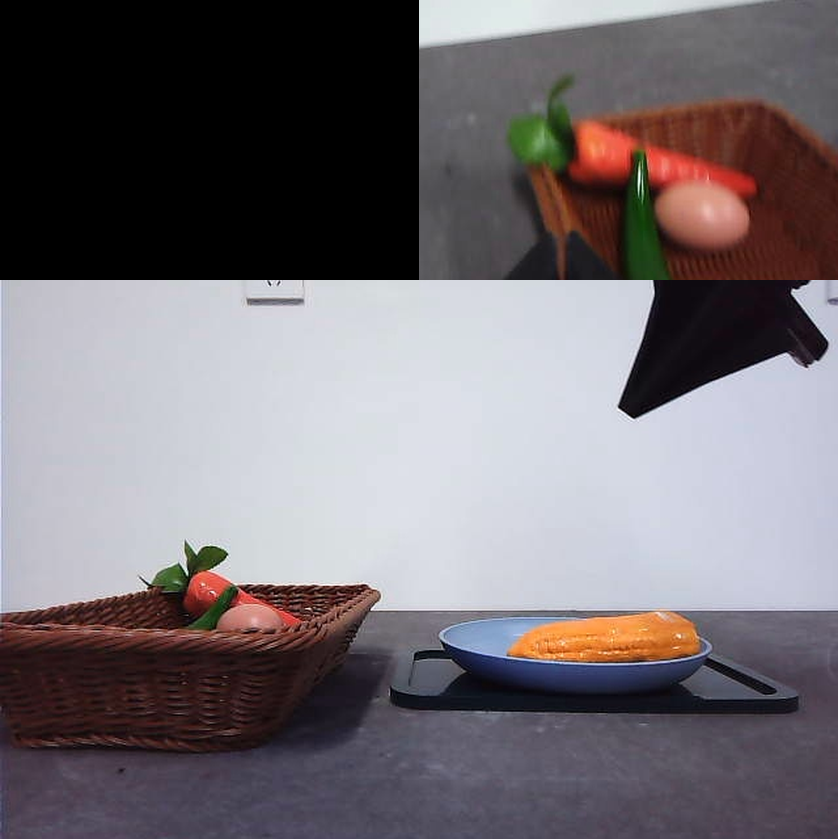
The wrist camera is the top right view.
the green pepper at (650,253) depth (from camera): 34 cm
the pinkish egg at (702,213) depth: 35 cm
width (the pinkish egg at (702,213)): 6 cm
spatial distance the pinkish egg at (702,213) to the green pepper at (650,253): 4 cm
